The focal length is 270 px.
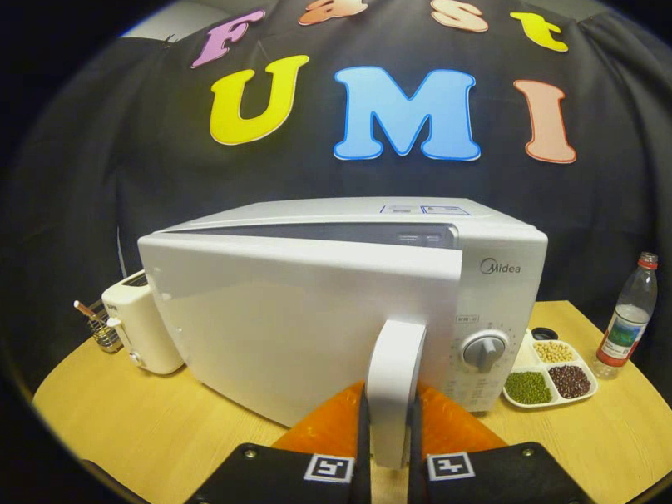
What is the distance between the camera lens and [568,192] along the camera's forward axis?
0.47 m

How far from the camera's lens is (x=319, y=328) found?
14.8cm

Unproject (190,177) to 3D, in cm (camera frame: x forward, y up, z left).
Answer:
(69.6, 25.6, 43.7)

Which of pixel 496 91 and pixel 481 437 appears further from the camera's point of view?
pixel 496 91

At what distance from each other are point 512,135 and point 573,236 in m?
0.32

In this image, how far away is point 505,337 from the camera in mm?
166

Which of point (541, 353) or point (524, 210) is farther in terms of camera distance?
point (524, 210)

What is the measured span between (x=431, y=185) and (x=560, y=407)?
0.56 meters

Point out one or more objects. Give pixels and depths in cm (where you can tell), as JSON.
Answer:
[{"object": "microwave", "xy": [499, 259], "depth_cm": 14.8}, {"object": "small toaster", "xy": [141, 333]}, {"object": "door handle", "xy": [395, 383]}, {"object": "wooden table", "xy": [166, 433]}, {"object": "bottle", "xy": [628, 321]}]

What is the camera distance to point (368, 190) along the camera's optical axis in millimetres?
627

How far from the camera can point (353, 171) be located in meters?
0.62

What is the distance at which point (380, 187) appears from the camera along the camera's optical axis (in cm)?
61.8

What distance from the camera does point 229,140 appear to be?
66.1 cm

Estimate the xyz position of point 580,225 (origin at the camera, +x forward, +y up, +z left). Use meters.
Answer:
(0.467, 0.096, -0.584)

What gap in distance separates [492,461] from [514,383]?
0.889ft

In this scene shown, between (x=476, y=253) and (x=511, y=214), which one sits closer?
(x=476, y=253)

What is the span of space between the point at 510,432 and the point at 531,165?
0.63 m

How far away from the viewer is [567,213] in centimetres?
47.8
